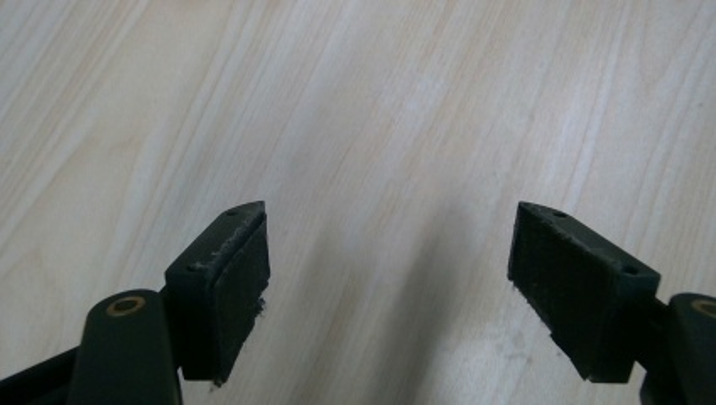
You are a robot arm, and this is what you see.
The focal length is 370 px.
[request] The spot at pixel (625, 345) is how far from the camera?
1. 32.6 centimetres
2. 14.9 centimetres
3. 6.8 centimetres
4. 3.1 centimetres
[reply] 3.
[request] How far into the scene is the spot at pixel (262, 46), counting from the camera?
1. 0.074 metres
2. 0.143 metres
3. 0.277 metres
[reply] 2.
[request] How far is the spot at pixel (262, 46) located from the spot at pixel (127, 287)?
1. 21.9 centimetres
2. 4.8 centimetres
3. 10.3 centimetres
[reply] 3.
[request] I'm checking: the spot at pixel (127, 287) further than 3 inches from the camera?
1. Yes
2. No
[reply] 1.
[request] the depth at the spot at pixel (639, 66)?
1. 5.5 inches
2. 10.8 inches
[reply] 1.
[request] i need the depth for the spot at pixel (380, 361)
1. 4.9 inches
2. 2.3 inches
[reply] 1.
